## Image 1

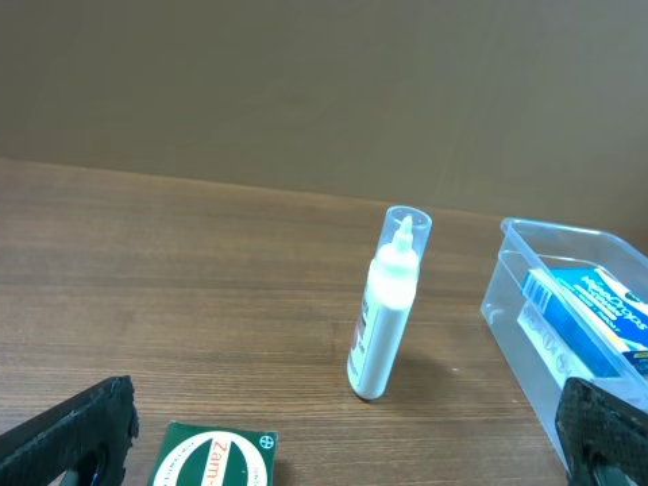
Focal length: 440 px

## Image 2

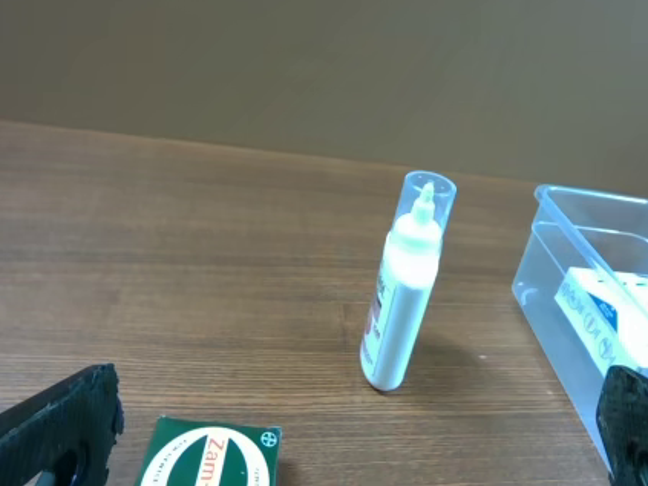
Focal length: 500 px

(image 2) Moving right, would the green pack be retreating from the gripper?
No

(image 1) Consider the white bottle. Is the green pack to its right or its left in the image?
Left

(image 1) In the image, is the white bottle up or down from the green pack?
Up

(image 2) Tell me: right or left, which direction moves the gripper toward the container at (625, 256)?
Right

